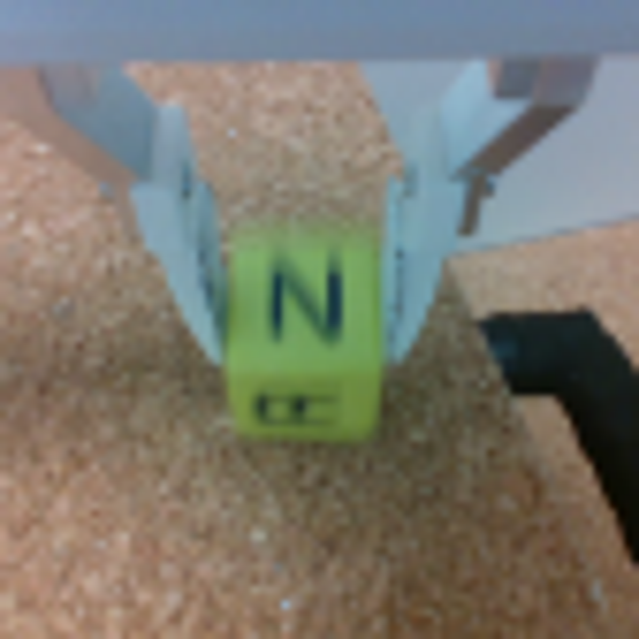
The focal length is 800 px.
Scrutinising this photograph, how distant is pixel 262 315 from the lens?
0.591ft

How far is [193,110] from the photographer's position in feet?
0.895

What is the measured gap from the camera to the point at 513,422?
0.671 feet

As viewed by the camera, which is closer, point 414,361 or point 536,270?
point 414,361

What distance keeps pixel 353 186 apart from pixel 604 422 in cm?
12.1

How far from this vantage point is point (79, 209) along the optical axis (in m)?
0.246

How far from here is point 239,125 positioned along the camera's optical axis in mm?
269

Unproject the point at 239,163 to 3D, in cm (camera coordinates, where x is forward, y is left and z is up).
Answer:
(25.8, 2.8, 5.1)

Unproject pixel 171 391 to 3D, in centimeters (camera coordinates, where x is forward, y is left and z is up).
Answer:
(20.9, 4.1, -1.9)

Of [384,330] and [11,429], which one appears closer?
[384,330]

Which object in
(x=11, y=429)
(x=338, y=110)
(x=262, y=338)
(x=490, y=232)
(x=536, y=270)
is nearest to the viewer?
(x=262, y=338)

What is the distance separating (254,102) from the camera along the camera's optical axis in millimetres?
275

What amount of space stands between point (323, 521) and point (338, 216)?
97mm

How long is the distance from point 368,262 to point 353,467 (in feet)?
0.166

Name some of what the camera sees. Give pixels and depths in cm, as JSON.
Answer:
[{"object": "yellow block", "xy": [300, 338], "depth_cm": 17.7}]

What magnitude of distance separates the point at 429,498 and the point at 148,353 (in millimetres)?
84

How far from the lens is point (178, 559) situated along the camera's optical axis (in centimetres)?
18.3

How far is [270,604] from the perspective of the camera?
17.8cm
